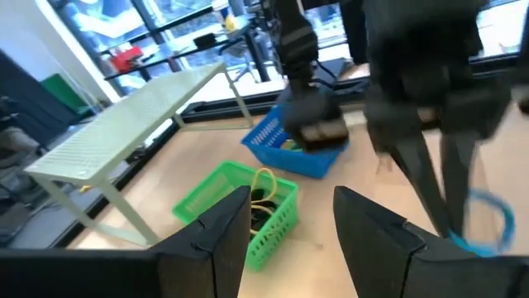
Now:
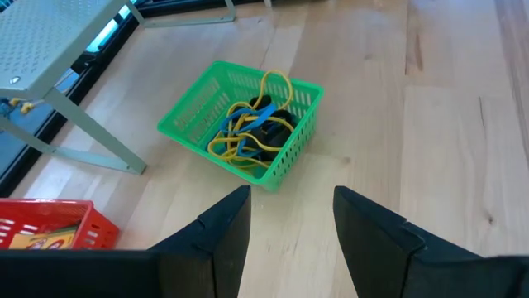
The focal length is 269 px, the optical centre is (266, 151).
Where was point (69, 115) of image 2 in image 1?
[111, 199]
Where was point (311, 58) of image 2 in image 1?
hidden
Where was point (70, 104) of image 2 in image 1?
[114, 191]
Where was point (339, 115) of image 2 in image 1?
[319, 207]
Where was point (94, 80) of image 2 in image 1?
[137, 171]
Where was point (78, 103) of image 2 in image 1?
[120, 190]
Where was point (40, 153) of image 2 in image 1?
[83, 227]
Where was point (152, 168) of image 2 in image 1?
hidden
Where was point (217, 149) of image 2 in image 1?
hidden
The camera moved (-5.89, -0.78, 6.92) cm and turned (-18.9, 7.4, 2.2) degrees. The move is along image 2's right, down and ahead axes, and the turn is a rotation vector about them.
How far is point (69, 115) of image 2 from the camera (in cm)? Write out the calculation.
Same point in image 1: (111, 199)
Lens distortion: small
Corrected for the turn = (111, 199) rotated by (18.9, -7.4, -2.2) degrees = (63, 117)
Disparity in x = 63 − 69 = -6 px, too small to triangulate
Estimated depth ≈ 25.3 cm
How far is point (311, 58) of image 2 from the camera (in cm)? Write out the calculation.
Same point in image 1: hidden, so can't triangulate
Estimated depth ≈ 37.1 cm
